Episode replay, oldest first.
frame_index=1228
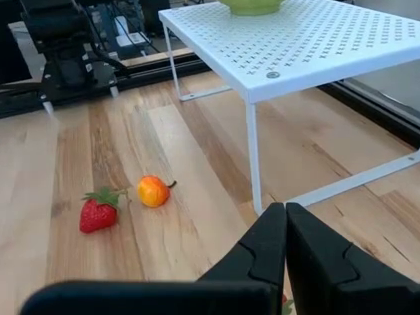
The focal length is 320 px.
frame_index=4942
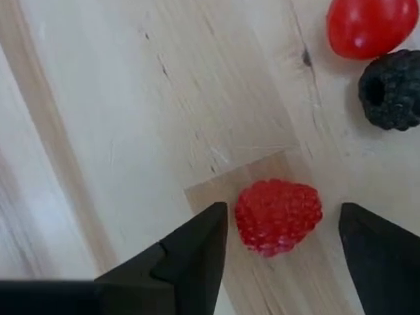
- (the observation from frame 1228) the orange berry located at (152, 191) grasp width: 0.03 metres.
